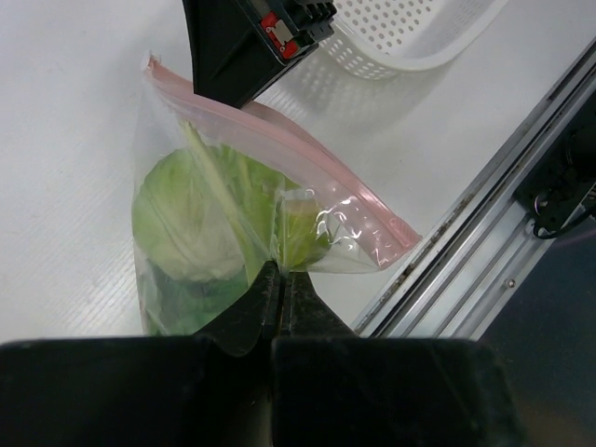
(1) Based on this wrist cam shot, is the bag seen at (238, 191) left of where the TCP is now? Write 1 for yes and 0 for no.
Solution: 1
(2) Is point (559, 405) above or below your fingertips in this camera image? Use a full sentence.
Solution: Point (559, 405) appears below the fingertips in the camera image.
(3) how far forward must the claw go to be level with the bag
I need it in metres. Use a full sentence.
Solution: The forward offset of the bag from the gripper's fingertips along the gripper's axis is 0.028 meters.
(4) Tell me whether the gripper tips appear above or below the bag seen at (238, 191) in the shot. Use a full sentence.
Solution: The gripper tips appear below the bag seen at (238, 191) in the shot.
